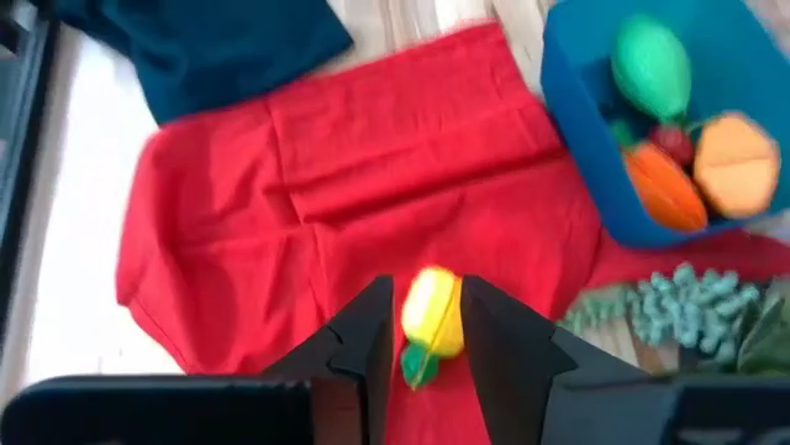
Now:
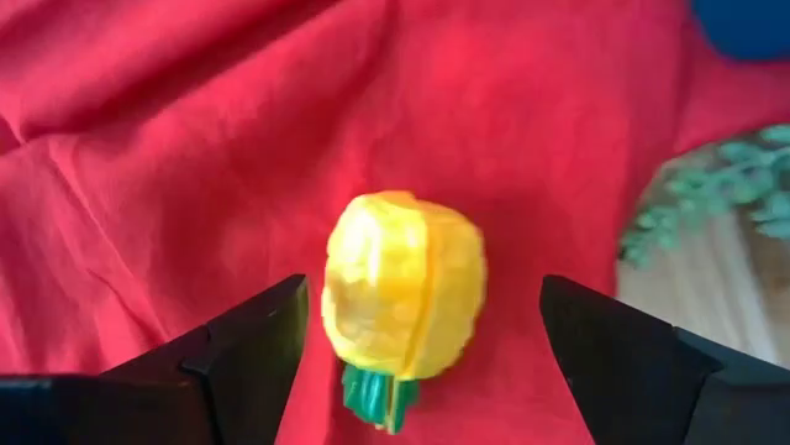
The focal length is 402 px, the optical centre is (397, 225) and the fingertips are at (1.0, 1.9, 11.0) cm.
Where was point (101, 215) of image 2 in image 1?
[325, 257]
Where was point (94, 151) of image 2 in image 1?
[331, 231]
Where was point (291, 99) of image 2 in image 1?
[412, 225]
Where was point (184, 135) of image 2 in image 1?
[366, 231]
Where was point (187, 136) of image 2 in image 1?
[367, 232]
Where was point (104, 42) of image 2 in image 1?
[346, 190]
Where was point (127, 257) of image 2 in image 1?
[328, 275]
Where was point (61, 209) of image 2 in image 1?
[309, 251]
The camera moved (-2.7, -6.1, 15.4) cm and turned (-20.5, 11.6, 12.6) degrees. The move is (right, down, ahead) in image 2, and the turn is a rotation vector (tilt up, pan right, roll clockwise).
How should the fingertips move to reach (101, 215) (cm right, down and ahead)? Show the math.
Same point in image 1: (325, 257)
Lens distortion: small
Without the rotation = (325, 257) rotated by (20.5, -11.6, -12.6) degrees = (226, 135)
Shift in x = 226 - 101 = 125 px
Pixels from centre = 226 - 397 = -171 px
Depth = (focal length × move right - pixels from centre × move ahead) / shift = (402 × (-2.7) - (-171) × 15.4) / 125 = (-1085.4 - (-2633.4)) / 125 = 1548 / 125 = 12.4 cm
Right of the camera = (x - centre x) × depth / focal length = (101 - 397) × 12.4 / 402 = -9.1 cm
Down from the camera = (y - centre y) × depth / focal length = (215 - 225) × 12.4 / 402 = -0.3 cm
From the fingertips = (right, down, depth) - fingertips = (-9.1, -0.3, 12.4) - (1.0, 1.9, 11.0) = (-10.1, -2.2, 1.4) cm
Between the fingers? no
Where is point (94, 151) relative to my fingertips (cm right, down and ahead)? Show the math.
Same point in image 1: (331, 231)
Lens distortion: small
Without the rotation = (331, 231) rotated by (20.5, -11.6, -12.6) degrees = (223, 104)
Shift in x = 223 - 94 = 129 px
Pixels from centre = 223 - 397 = -174 px
Depth = (focal length × move right - pixels from centre × move ahead) / shift = (402 × (-2.7) - (-174) × 15.4) / 129 = (-1085.4 - (-2679.6)) / 129 = 1594.2 / 129 = 12.4 cm
Right of the camera = (x - centre x) × depth / focal length = (94 - 397) × 12.4 / 402 = -9.3 cm
Down from the camera = (y - centre y) × depth / focal length = (151 - 225) × 12.4 / 402 = -2.3 cm
From the fingertips = (right, down, depth) - fingertips = (-9.3, -2.3, 12.4) - (1.0, 1.9, 11.0) = (-10.3, -4.2, 1.4) cm
Between the fingers? no
